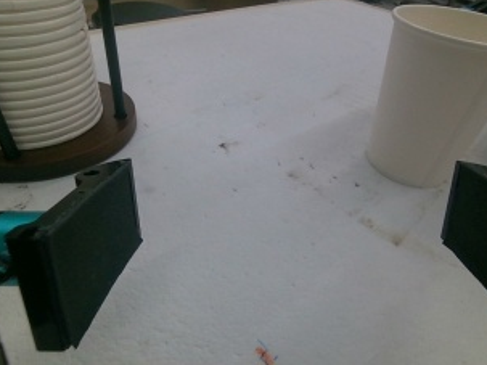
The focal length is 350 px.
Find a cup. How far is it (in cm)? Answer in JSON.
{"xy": [449, 92], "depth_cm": 17.3}
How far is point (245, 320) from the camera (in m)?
0.138
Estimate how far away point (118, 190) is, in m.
0.089
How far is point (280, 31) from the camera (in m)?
0.444
